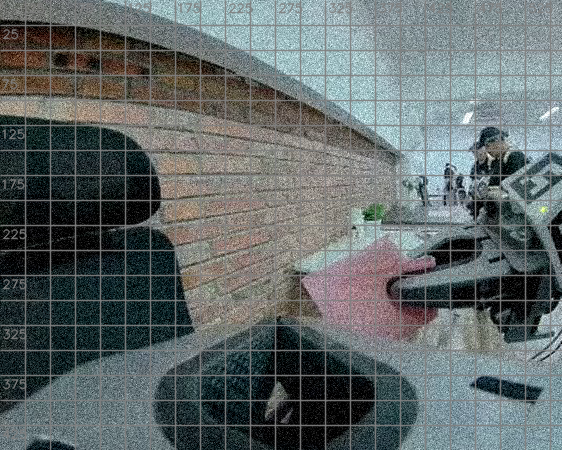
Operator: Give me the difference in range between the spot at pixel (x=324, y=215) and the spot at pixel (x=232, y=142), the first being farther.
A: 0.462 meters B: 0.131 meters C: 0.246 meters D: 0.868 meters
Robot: A: 0.462 meters
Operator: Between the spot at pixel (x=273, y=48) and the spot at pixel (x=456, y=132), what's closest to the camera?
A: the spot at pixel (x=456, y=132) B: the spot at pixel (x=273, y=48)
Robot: B: the spot at pixel (x=273, y=48)
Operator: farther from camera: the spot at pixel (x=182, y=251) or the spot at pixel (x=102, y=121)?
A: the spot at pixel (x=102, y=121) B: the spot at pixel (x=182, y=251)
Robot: B: the spot at pixel (x=182, y=251)
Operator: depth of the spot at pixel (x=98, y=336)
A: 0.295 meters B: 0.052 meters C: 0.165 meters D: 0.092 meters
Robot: A: 0.295 meters
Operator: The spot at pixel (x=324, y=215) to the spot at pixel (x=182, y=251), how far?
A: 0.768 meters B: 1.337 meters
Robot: A: 0.768 meters
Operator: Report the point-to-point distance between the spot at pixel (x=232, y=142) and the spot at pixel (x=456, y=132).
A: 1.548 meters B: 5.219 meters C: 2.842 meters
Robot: B: 5.219 meters
